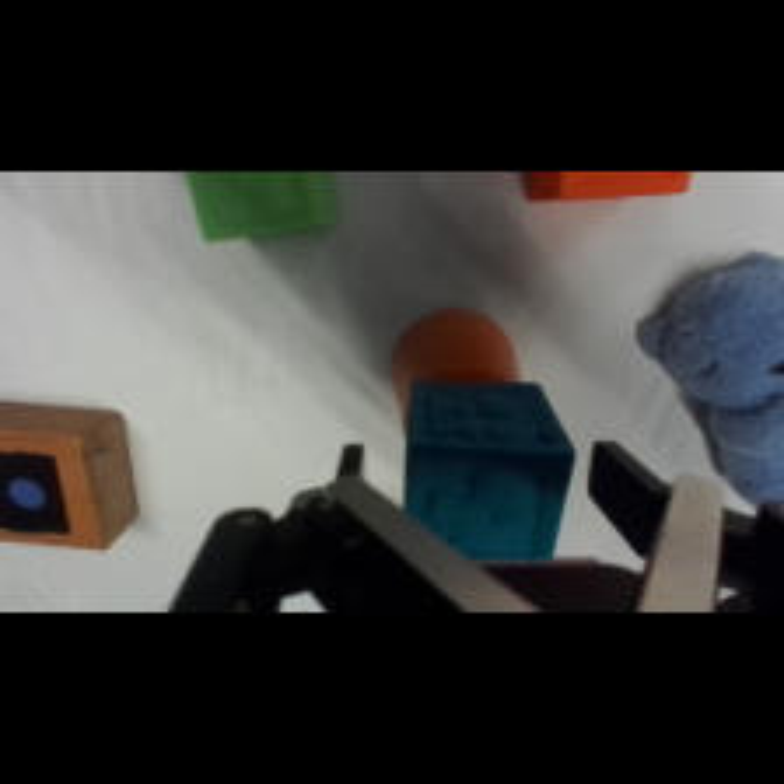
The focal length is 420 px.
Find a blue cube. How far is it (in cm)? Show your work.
Position in the image: (488, 470)
Endpoints: (407, 470), (572, 470)
Apparent size = 572 - 407 = 165 px
True size ~ 5.0 cm
Depth = focal length * true size / apparent size = 420 * 5.0 / 165 = 12.7 cm
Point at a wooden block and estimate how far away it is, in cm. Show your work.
Position in the image: (68, 477)
Endpoints: (68, 411), (68, 544)
Apparent size = 544 - 411 = 133 px
True size ~ 8.8 cm
Depth = focal length * true size / apparent size = 420 * 8.8 / 133 = 27.8 cm
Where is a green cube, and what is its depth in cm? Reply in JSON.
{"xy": [229, 204], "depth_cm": 18.5}
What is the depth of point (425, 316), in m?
0.253
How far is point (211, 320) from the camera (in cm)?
26.1
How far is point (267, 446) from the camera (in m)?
0.291
